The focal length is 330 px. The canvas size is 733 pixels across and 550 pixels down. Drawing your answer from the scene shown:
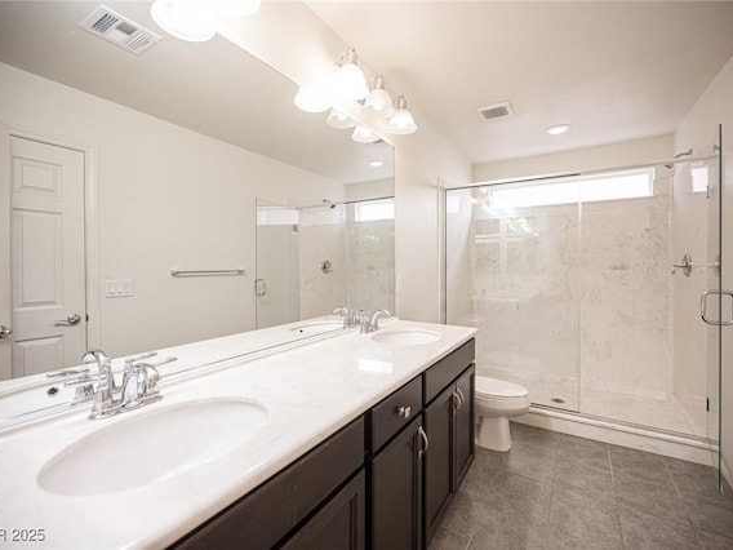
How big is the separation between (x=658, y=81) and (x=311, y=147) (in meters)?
2.21

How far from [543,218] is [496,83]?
1.47 metres

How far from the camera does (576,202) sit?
2913 millimetres

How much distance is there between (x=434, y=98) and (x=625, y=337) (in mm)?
2735

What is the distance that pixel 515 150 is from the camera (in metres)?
3.22

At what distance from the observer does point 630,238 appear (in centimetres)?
288

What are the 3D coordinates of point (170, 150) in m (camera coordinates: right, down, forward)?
(-0.60, -0.38, 1.05)

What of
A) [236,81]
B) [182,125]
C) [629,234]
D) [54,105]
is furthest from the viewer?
[629,234]

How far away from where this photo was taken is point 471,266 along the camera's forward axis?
3403mm

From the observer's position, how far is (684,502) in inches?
63.2

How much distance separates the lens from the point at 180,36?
3.51ft

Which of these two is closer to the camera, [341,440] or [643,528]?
[341,440]

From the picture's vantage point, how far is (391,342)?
6.34 feet

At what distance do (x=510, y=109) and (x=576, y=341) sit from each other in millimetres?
2012

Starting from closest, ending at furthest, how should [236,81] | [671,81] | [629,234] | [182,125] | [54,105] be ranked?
[54,105] < [182,125] < [236,81] < [671,81] < [629,234]

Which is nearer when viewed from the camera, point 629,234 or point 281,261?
point 281,261

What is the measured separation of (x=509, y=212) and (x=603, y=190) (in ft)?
2.76

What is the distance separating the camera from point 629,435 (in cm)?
214

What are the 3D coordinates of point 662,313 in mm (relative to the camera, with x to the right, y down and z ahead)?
(2635, 337, 2765)

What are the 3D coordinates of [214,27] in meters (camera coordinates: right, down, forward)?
(-0.51, -0.84, 1.15)

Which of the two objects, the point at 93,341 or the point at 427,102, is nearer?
the point at 93,341

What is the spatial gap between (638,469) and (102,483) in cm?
260

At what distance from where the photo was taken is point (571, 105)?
7.47ft
